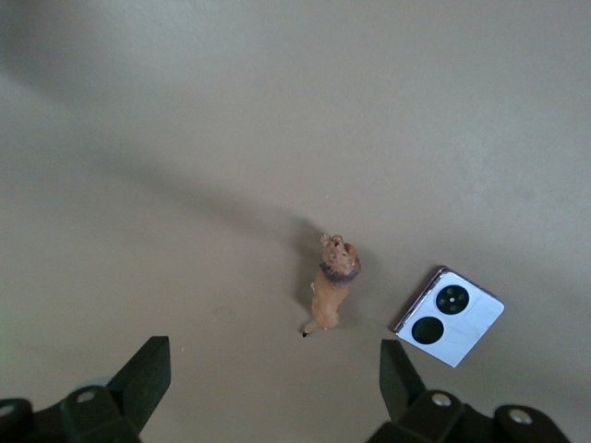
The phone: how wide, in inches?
3.1

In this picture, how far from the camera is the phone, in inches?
13.8

